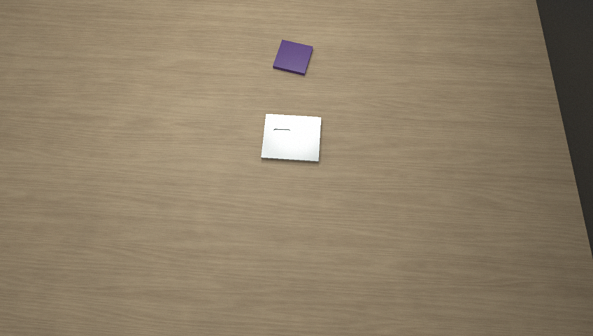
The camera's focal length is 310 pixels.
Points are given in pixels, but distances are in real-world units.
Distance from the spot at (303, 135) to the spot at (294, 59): 7.0in
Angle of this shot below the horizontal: 72°
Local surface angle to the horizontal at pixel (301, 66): 0°
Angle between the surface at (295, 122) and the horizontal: 0°
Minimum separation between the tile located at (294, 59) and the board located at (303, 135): 4.0in
